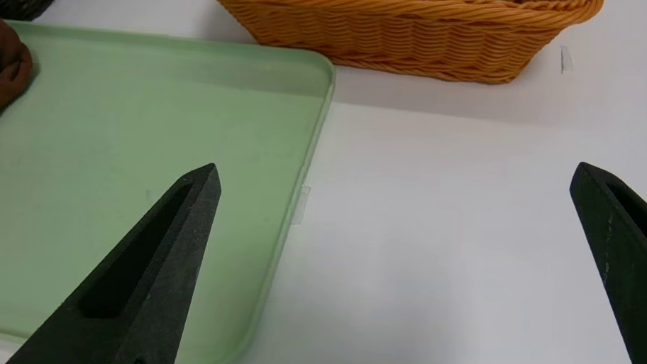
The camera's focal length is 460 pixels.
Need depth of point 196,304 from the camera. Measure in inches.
10.9 inches.
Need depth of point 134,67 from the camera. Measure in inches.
16.5 inches.
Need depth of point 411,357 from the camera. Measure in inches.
9.7 inches.
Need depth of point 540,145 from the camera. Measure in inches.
13.1 inches.
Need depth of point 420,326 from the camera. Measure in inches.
10.1 inches.
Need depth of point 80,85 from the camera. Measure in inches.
16.2 inches.
